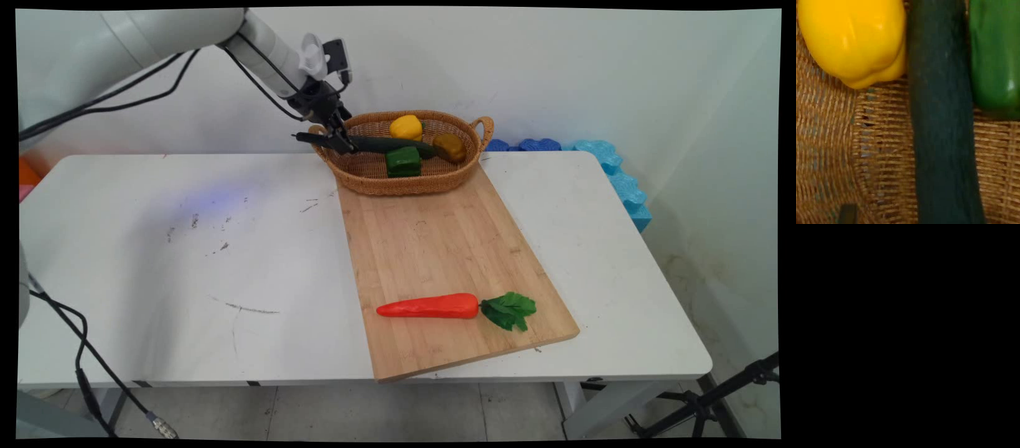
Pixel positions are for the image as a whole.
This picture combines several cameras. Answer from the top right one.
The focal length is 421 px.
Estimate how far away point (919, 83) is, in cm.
24.2
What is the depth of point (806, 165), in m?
0.302
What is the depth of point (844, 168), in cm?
31.7
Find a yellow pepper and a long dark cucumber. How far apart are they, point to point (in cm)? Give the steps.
Yellow pepper: at (855, 38), depth ≈ 26.5 cm
Long dark cucumber: at (946, 174), depth ≈ 21.5 cm
Difference in the image plane ≈ 9.8 cm
Depth difference = 26.5 - 21.5 = 5.0 cm
Total distance = √(difference in the image plane² + depth difference²) = √(9.8² + 5.0²) = 11.0 cm
